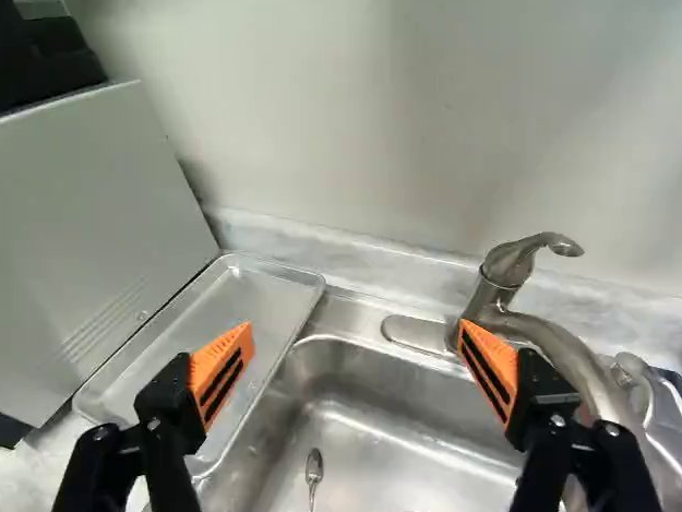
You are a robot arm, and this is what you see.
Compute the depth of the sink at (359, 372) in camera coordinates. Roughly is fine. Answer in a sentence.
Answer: The camera sees the sink at (359, 372) at a depth of 425 millimeters.
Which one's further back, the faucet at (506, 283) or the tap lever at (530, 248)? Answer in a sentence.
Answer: Comparing the faucet at (506, 283) with the tap lever at (530, 248), the object at greater depth is the faucet.
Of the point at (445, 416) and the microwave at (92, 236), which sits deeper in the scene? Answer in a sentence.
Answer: Seen from the camera, of the point at (445, 416) and the microwave at (92, 236) the further one is the point at (445, 416).
